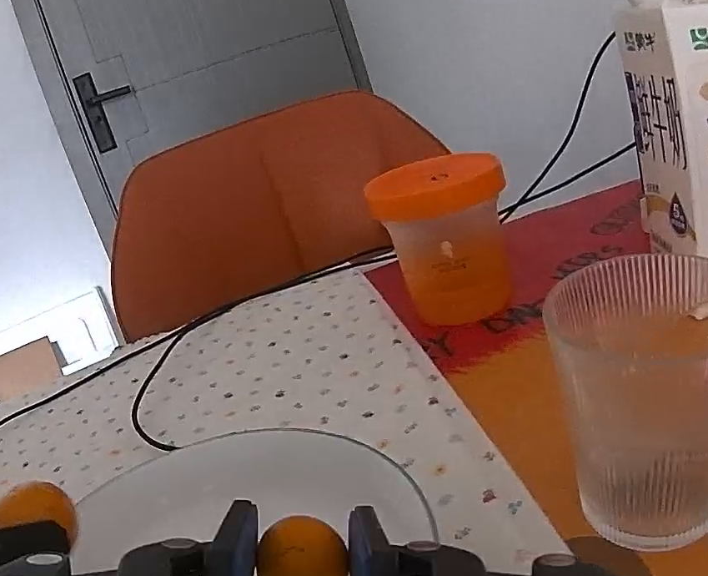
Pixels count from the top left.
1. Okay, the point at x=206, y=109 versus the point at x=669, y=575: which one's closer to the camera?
The point at x=669, y=575
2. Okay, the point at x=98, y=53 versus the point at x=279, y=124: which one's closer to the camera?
The point at x=279, y=124
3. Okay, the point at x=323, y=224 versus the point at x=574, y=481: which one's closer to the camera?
The point at x=574, y=481
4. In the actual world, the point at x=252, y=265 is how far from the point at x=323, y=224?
10.8 centimetres
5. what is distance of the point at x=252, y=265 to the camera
79.6 centimetres
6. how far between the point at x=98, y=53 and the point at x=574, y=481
168.1 centimetres
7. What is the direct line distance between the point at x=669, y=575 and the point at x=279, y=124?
74.1 centimetres
